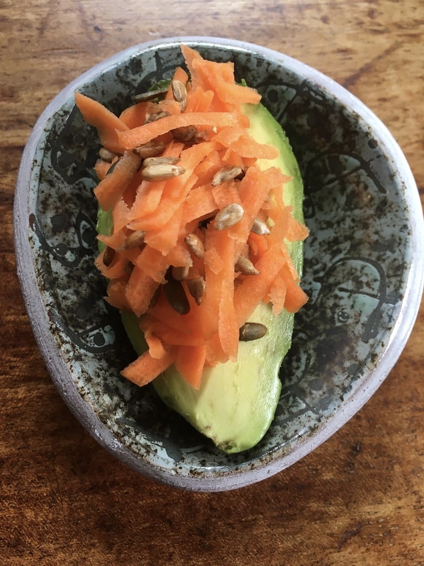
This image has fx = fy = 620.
the sunflower seed at [161, 172]–the avocado half at [261, 359] distance: 6 cm
lens-to-sunflower seed at [161, 172] distance: 17 cm
the avocado half distance from viewpoint: 19 cm
the surface at [247, 160] / the food in bowl at [202, 246] distance: 3 cm
camera range to the food in bowl at [202, 246]: 17 cm
the surface at [380, 197] distance to camera: 21 cm
distance camera to the surface at [86, 286]: 19 cm
